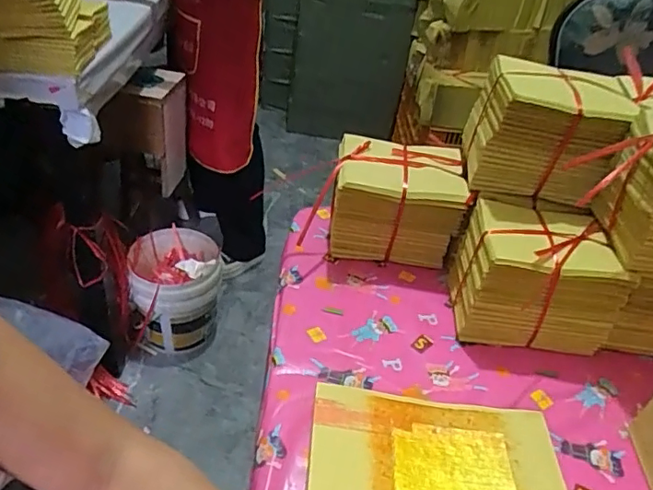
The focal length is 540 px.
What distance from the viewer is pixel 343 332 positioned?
646 millimetres

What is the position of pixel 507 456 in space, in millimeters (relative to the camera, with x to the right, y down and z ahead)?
(169, 197, 513)

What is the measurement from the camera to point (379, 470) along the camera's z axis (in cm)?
48.4

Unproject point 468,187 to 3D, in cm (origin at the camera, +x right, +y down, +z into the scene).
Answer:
(17.9, -7.3, 69.4)

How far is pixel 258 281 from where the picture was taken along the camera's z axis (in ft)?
5.781

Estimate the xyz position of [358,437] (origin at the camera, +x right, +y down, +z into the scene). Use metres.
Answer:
(0.030, 0.180, 0.508)

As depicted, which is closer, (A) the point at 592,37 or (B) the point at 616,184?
(B) the point at 616,184

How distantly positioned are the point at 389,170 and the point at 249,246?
126.8 centimetres

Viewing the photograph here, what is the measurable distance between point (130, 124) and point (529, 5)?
1.277 metres

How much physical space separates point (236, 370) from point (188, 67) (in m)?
0.874

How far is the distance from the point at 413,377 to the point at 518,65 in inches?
15.36

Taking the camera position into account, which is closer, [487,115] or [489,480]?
[489,480]

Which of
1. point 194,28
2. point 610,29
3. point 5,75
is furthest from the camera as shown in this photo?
point 194,28

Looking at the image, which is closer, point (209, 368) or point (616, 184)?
point (616, 184)

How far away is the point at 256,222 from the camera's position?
1.915 meters

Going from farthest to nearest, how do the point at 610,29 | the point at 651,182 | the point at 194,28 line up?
the point at 194,28 > the point at 610,29 > the point at 651,182

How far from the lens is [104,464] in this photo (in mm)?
321

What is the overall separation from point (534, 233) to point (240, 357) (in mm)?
1089

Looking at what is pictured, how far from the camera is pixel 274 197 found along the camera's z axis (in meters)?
2.235

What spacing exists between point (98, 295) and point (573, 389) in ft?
3.766

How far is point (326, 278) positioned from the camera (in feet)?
2.341

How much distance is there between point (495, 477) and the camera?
49.5cm

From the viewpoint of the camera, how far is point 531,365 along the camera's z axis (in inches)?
25.09
